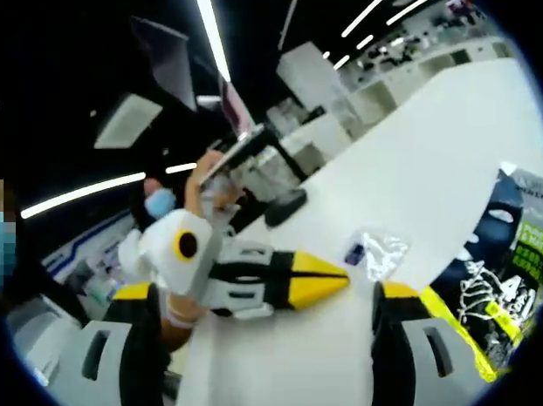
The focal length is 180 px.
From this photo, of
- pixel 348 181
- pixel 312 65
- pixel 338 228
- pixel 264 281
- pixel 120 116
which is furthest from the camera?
pixel 312 65

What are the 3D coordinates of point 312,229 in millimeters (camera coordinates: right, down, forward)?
(57, 36, 248)

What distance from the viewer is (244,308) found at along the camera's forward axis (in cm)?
13.8

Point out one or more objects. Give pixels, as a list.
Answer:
- dark green-printed pouch (488, 283)

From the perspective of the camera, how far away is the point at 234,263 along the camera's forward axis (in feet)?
0.565

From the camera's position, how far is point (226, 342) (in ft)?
0.514

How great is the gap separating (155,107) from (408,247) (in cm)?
336.0

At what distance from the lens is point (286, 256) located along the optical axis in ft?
0.540

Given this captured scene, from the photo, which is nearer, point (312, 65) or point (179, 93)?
point (179, 93)

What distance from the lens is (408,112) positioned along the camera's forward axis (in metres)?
0.321

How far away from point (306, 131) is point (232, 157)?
4.955 feet

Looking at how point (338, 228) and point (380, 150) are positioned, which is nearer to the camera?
point (338, 228)

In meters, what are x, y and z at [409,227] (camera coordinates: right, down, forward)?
(0.123, 0.021, 0.130)

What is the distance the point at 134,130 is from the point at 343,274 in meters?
3.496

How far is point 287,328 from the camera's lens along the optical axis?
0.135m

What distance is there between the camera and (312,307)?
5.48 inches

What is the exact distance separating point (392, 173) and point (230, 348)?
29.0 cm

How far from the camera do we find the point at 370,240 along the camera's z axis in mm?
157
